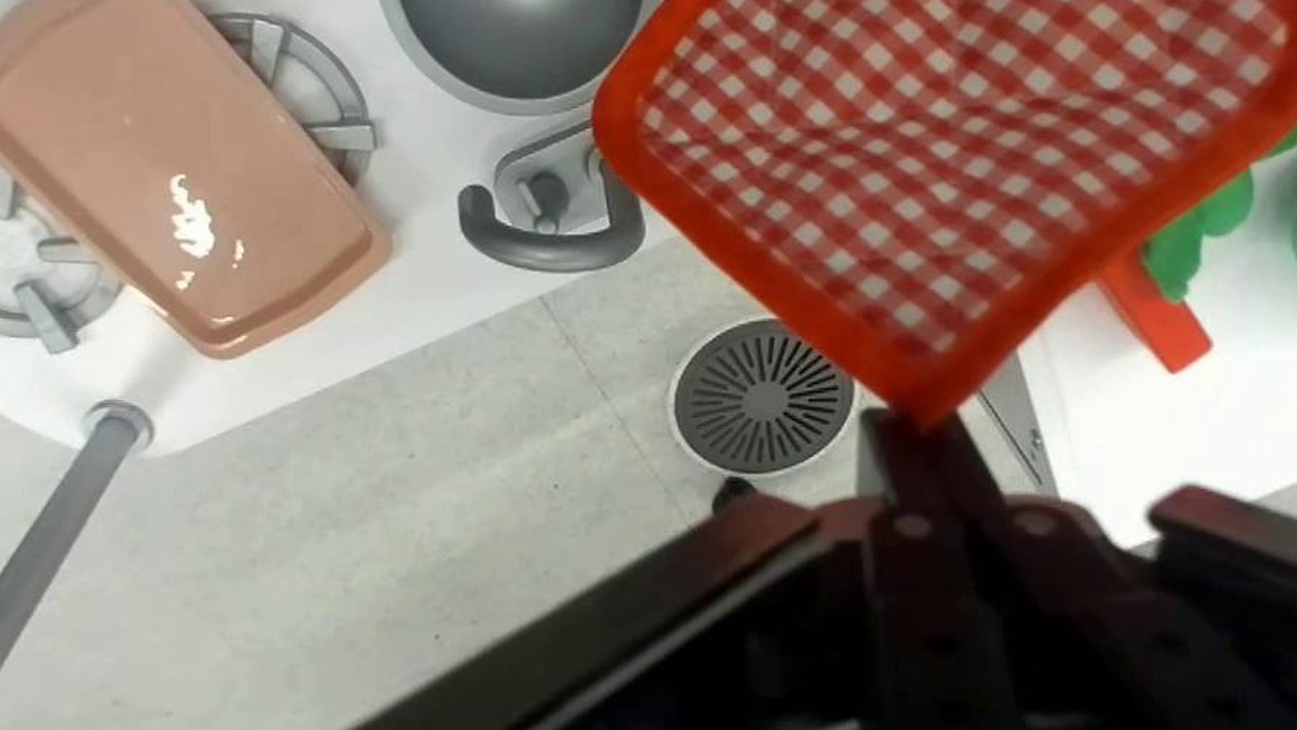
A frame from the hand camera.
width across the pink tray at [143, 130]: 14.7 cm
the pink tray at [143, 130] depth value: 62.1 cm
